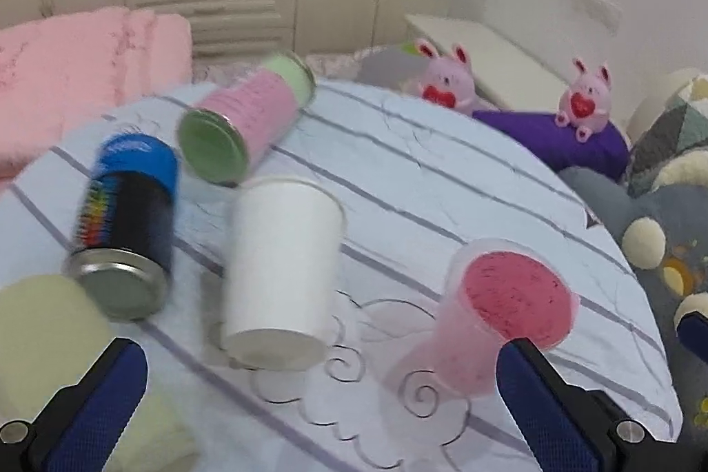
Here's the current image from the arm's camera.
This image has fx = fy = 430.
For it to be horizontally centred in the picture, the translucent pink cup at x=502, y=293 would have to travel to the left.
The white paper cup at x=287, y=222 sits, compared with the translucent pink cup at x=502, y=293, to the left in the photo.
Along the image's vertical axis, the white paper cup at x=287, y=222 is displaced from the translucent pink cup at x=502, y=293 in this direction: up.
